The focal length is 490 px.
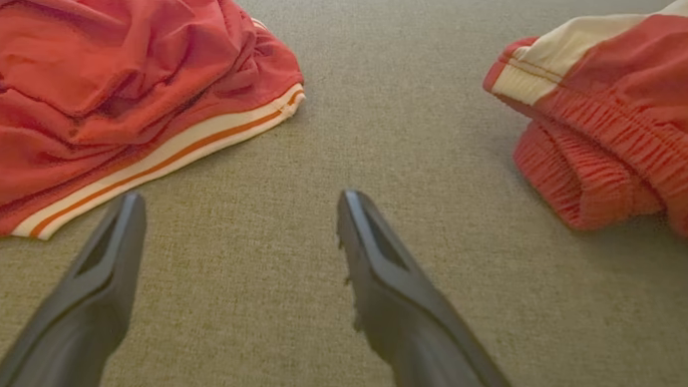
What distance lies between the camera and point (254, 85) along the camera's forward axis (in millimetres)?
254

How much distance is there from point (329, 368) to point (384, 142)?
11.4cm

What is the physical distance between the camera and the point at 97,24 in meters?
0.219

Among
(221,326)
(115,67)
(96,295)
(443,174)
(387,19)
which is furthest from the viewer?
(387,19)

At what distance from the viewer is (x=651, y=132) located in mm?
206

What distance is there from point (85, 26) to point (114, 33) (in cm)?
1.6

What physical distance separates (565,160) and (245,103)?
14.3cm

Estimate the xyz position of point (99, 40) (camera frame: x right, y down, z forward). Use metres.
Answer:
(-0.118, -0.074, 0.217)

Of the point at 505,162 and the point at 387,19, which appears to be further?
the point at 387,19

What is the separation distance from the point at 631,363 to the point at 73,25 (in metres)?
0.270

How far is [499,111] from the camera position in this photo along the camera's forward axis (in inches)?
10.88

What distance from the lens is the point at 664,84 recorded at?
0.214 meters

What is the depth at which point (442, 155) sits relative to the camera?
0.248 m

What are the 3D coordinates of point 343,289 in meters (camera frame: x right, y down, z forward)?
(-0.001, 0.036, 0.195)

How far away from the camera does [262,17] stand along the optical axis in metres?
0.327

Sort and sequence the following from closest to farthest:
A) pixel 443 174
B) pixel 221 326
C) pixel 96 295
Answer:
pixel 96 295, pixel 221 326, pixel 443 174

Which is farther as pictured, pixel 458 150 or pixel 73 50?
pixel 458 150

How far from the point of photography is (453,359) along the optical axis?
72 mm

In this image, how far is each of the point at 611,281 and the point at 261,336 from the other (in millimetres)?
136

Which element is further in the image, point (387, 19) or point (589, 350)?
point (387, 19)

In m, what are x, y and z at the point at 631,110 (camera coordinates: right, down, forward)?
(0.110, -0.033, 0.212)

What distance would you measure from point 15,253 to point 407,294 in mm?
172

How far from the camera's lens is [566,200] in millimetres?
227
